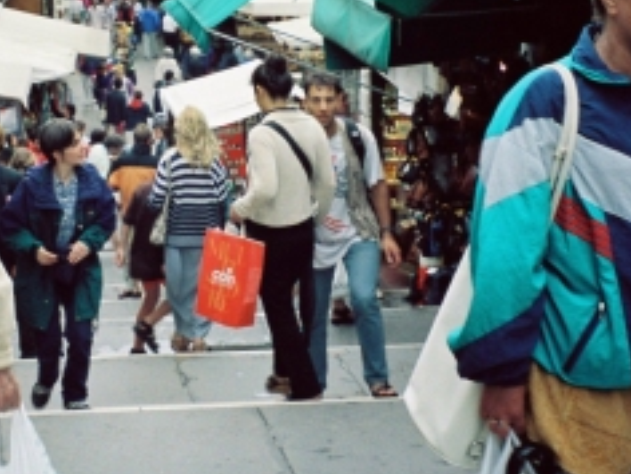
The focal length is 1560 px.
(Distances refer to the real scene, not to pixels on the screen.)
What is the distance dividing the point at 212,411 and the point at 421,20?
10.3 feet

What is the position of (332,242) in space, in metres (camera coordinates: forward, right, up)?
(7.51, 0.08, -0.02)

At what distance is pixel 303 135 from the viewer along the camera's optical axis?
7091 millimetres

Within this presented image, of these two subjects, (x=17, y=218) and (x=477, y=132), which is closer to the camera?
(x=17, y=218)

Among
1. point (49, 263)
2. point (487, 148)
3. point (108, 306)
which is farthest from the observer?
point (108, 306)

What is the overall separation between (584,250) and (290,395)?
4.12 m

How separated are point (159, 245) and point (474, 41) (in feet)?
7.48

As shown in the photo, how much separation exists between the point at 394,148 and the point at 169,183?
4384mm

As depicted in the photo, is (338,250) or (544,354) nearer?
(544,354)

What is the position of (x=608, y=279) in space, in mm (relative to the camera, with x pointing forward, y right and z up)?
(3381, 608, -86)

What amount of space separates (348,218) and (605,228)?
4202mm

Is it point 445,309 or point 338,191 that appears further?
point 338,191

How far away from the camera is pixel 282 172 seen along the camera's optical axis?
23.1 feet

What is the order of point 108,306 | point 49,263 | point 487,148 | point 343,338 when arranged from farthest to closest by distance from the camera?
point 108,306
point 343,338
point 49,263
point 487,148

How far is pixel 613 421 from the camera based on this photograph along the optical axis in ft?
11.2

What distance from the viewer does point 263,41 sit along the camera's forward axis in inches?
811

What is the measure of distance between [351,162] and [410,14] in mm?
930

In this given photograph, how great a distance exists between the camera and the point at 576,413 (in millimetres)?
3411

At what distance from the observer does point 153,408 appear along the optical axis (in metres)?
6.77

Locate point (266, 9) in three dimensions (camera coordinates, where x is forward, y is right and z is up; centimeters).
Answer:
(1889, -59, 276)

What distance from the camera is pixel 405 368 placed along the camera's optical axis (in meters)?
8.14

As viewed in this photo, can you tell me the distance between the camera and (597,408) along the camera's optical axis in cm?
341

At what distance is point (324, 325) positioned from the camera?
24.7ft
